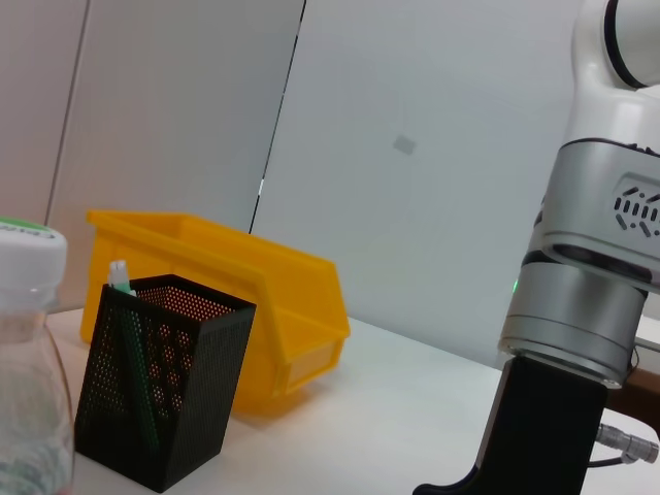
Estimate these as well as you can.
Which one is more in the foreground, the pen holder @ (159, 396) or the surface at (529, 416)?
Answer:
Looks like the surface at (529, 416).
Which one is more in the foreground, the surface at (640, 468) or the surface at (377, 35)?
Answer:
Looks like the surface at (640, 468).
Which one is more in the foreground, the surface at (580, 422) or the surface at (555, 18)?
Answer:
Looks like the surface at (580, 422).
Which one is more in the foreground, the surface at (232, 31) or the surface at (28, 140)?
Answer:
Looks like the surface at (28, 140).
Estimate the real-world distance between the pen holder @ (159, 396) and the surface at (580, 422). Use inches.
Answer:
Approximately 9.1 inches.
